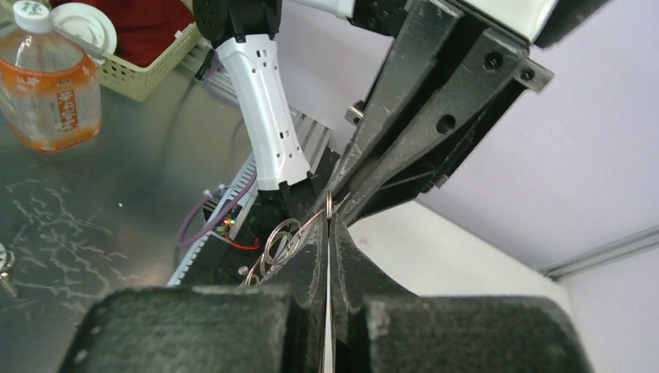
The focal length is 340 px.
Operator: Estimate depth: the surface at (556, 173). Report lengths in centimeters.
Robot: 70.6 centimeters
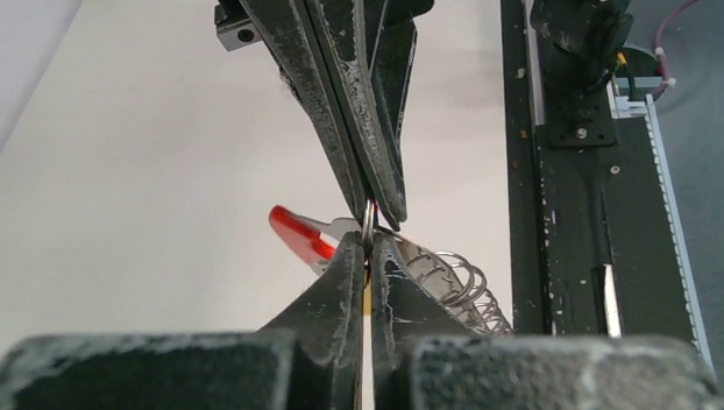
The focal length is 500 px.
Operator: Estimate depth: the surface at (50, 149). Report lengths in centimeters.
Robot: 70.4 centimeters
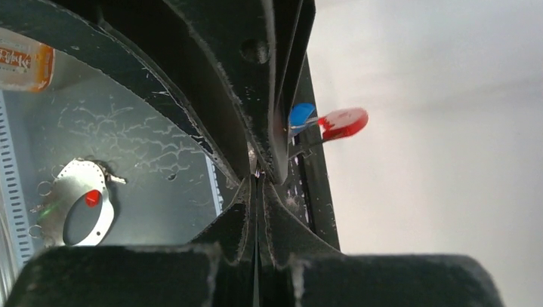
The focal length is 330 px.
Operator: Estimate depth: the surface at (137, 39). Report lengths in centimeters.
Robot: 7.9 centimeters
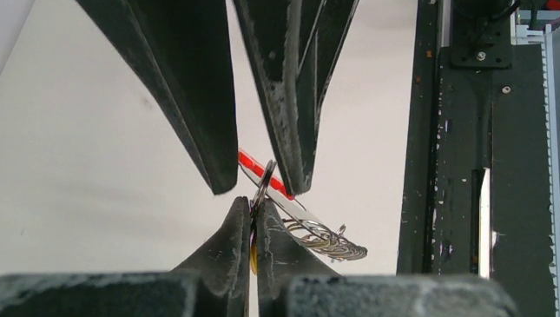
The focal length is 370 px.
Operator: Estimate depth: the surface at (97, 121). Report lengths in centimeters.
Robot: 57.4 centimeters
